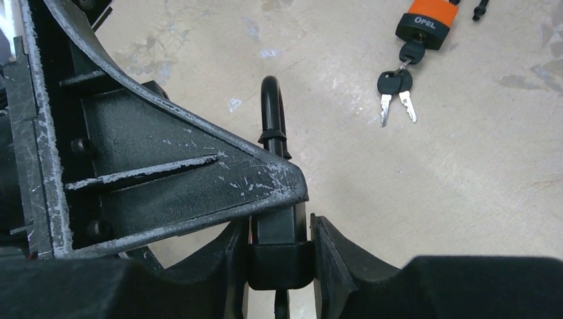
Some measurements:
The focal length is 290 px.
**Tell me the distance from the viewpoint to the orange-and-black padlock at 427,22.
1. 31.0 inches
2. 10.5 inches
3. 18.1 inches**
2. 10.5 inches

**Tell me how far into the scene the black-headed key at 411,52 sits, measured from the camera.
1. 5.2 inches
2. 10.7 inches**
2. 10.7 inches

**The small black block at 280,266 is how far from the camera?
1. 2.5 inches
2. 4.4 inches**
2. 4.4 inches

